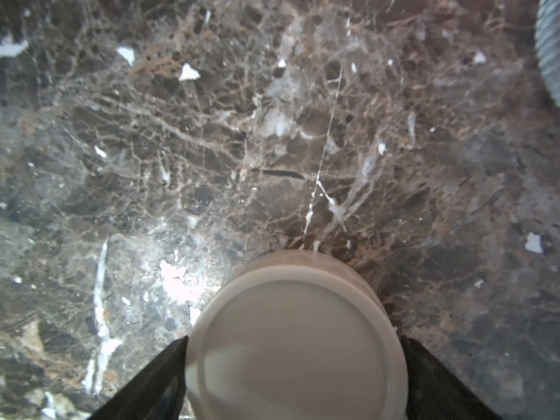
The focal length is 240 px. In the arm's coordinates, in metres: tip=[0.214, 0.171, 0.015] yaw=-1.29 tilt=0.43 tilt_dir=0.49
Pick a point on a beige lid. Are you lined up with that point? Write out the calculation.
Beige lid: pixel (296, 350)
Going straight down, the gripper lands at: (293, 350)
Error right in the picture ≈ 0.003 m
Error up in the picture ≈ 0.011 m
Picture right, in the arm's axes = (cos(yaw), sin(yaw)) = (cos(-1.29), sin(-1.29)) = (0.277, -0.961)
Picture up, in the arm's axes = (-sin(yaw), cos(yaw)) = (0.961, 0.277)
Move = error right × picture right + error up × picture up = 0.003 × (0.277, -0.961) + 0.011 × (0.961, 0.277) = (0.011, 0.000) m
Target = tip + move = (0.214, 0.171) + (0.011, 0.000) = (0.225, 0.171) m
Length of the move = √(0.011² + 0.000²) = 0.011 m
Lined up (within 0.02 m)? 0.011 < 0.02, so yes
